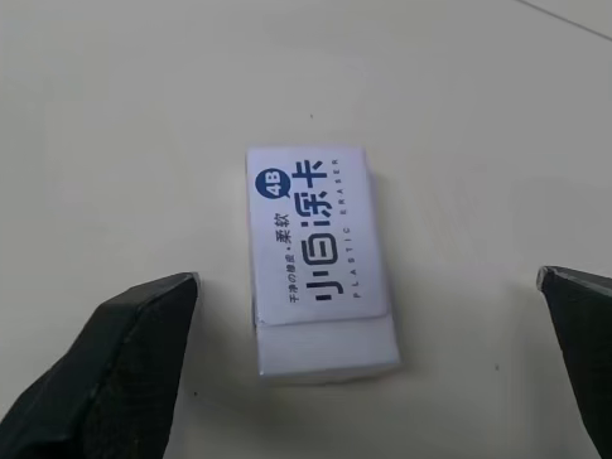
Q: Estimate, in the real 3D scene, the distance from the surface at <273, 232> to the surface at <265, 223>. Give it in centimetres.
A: Roughly 0.3 cm
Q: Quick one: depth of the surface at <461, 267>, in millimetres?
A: Roughly 120 mm
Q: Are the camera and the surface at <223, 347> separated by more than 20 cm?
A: Nope
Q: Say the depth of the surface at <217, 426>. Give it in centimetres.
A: Roughly 9.5 cm
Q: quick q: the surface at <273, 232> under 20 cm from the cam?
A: Yep
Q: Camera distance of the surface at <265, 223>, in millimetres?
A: Roughly 107 mm
